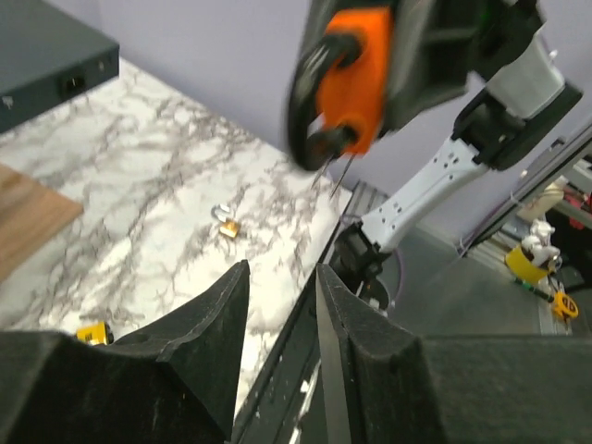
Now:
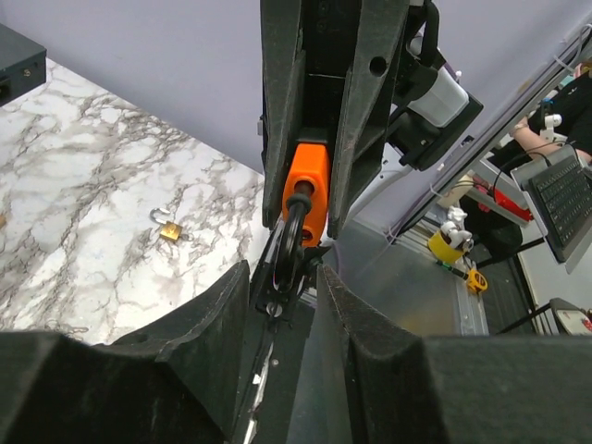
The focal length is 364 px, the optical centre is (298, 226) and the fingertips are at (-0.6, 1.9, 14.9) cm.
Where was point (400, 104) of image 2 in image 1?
[483, 78]
